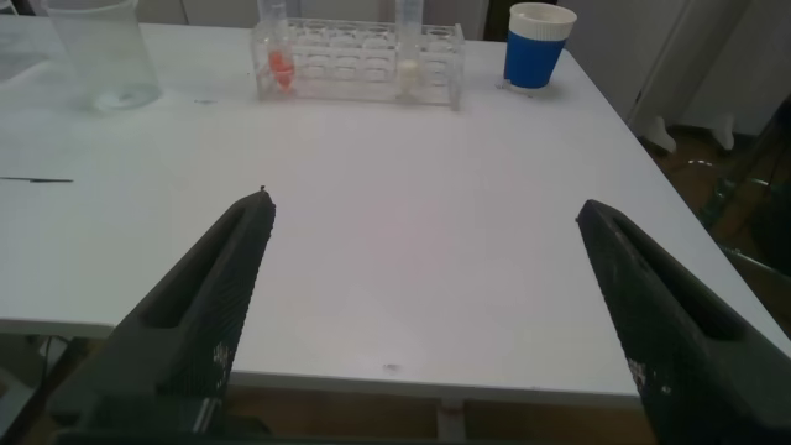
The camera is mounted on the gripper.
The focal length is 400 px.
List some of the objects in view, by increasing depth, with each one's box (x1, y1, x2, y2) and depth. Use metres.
- clear plastic beaker: [42, 0, 161, 110], 0.401 m
- clear plastic test tube: [396, 0, 424, 94], 0.432 m
- clear plastic test tube: [258, 0, 295, 91], 0.450 m
- blue paper cup: [504, 4, 577, 91], 0.458 m
- clear test tube rack: [251, 17, 465, 110], 0.466 m

